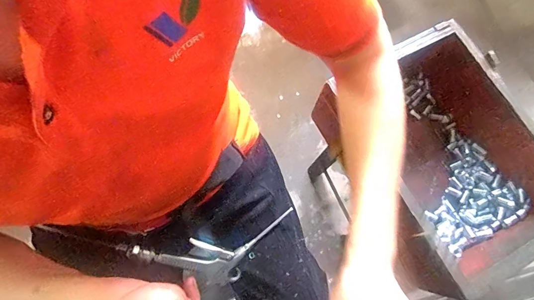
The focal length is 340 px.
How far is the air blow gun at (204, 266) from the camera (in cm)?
48.9
